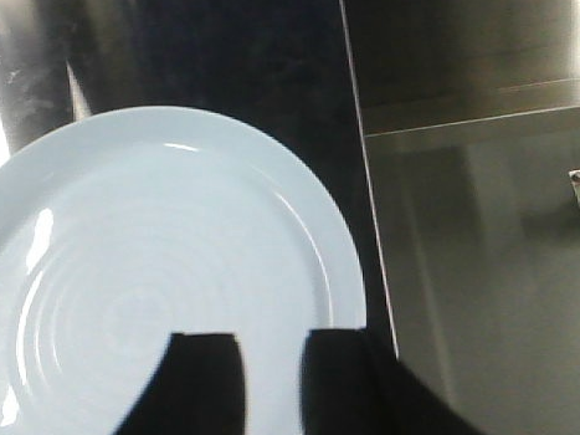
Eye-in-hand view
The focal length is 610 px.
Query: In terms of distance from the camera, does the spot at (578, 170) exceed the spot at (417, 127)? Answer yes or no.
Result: Yes.
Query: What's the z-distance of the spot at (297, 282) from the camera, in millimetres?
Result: 251 mm.
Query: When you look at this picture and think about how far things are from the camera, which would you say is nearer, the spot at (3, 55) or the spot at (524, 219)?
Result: The spot at (3, 55).
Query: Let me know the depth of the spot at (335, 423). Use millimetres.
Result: 87 mm.
